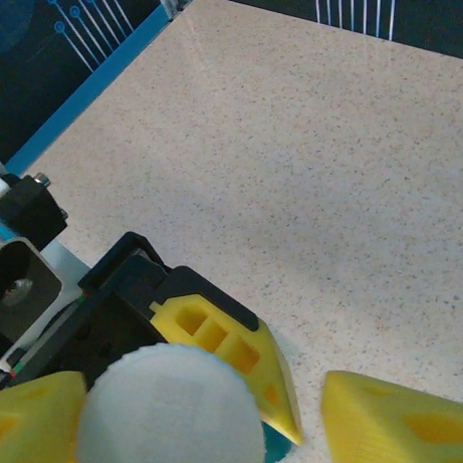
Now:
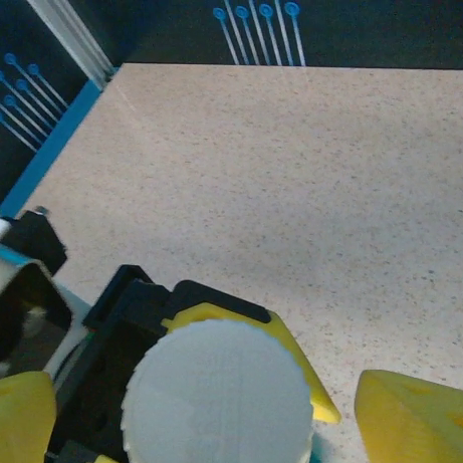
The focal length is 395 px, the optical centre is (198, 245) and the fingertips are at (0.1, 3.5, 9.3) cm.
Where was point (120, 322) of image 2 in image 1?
[111, 295]
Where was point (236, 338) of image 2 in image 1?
[199, 375]
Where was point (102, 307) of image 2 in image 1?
[97, 275]
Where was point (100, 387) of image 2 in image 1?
[83, 350]
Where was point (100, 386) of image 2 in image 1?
[83, 349]
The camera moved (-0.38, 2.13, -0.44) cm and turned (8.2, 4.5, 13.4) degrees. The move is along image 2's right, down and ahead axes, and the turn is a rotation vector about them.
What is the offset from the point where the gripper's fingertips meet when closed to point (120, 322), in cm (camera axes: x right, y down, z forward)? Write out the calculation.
Match in image 1: (111, 295)
Lens distortion: small
With the camera's turn undone = (111, 295) rotated by (-8.2, -4.5, -13.4) degrees = (96, 379)
Shift in y = 379 - 322 = 57 px
Pixels from centre = 379 - 245 = 134 px
Depth = (focal length * move down - pixels from centre * move ahead) / shift = (395 * 2.13 - 134 * (-0.44)) / 57 = (841.35 - (-58.96)) / 57 = 900.31 / 57 = 15.8 cm
Right of the camera = (x - centre x) * depth / focal length = (120 - 198) * 15.8 / 395 = -3.1 cm
Down from the camera = (y - centre y) * depth / focal length = (322 - 245) * 15.8 / 395 = 3.1 cm
From the fingertips = (right, down, depth) - fingertips = (-3.1, 3.1, 15.8) - (0.1, 3.5, 9.3) = (-3.2, -0.4, 6.5) cm
If I closed now, would that point be between the fingertips? no
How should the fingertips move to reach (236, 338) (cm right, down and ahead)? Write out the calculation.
Match in image 1: (199, 375)
Lens distortion: small
With the camera's turn undone = (199, 375) rotated by (-8.2, -4.5, -13.4) degrees = (206, 440)
Shift in y = 440 - 338 = 102 px
Pixels from centre = 440 - 245 = 195 px
Depth = (focal length * move down - pixels from centre * move ahead) / shift = (395 * 2.13 - 195 * (-0.44)) / 102 = (841.35 - (-85.8)) / 102 = 927.15 / 102 = 9.1 cm
Right of the camera = (x - centre x) * depth / focal length = (236 - 198) * 9.1 / 395 = 0.9 cm
Down from the camera = (y - centre y) * depth / focal length = (338 - 245) * 9.1 / 395 = 2.1 cm
From the fingertips = (right, down, depth) - fingertips = (0.9, 2.1, 9.1) - (0.1, 3.5, 9.3) = (0.8, -1.4, -0.2) cm
If I closed now, would that point be between the fingertips? maybe
